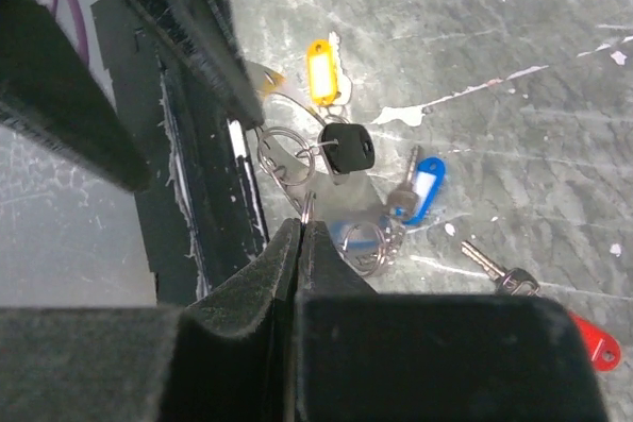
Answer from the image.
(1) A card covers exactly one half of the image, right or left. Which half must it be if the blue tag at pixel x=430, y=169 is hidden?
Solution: right
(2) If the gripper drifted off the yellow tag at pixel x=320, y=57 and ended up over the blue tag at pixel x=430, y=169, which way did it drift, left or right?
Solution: right
